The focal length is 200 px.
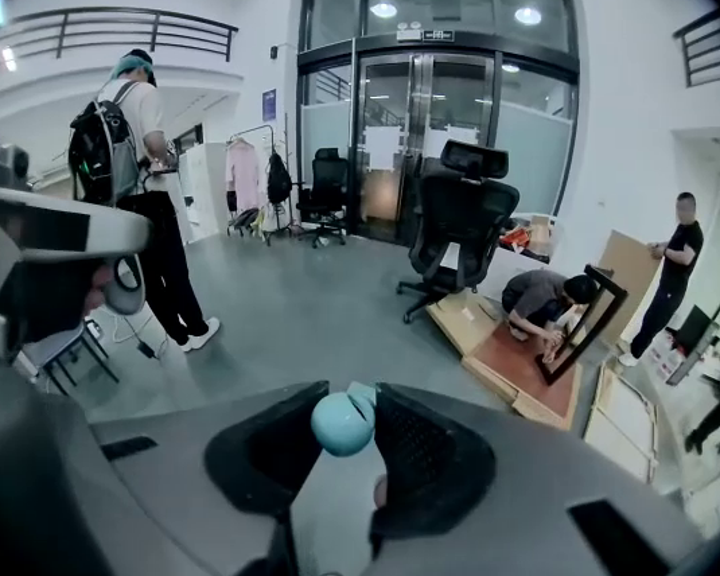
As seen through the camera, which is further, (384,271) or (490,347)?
(384,271)

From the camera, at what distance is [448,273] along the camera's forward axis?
1149 millimetres

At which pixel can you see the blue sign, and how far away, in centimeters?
(269, 105), 201.9 centimeters

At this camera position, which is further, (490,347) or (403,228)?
(403,228)

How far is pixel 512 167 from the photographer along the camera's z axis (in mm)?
1679

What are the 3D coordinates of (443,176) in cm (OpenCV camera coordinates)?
(40.8, -54.1, 87.8)

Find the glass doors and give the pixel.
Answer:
(435, 137)

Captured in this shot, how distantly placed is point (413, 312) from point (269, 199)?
6.926 ft

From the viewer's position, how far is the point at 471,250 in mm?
1079

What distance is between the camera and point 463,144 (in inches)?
28.99

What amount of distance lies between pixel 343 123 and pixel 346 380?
9.132 feet

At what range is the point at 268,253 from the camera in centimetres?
227.8

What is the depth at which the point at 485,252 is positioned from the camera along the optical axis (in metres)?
1.065

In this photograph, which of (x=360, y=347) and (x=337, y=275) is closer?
(x=360, y=347)

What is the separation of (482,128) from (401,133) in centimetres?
89.4

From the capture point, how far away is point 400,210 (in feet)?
8.015

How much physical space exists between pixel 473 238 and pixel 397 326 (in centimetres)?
73.9

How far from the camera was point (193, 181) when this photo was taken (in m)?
2.819

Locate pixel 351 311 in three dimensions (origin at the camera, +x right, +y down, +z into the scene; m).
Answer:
(-0.060, 0.174, 1.488)
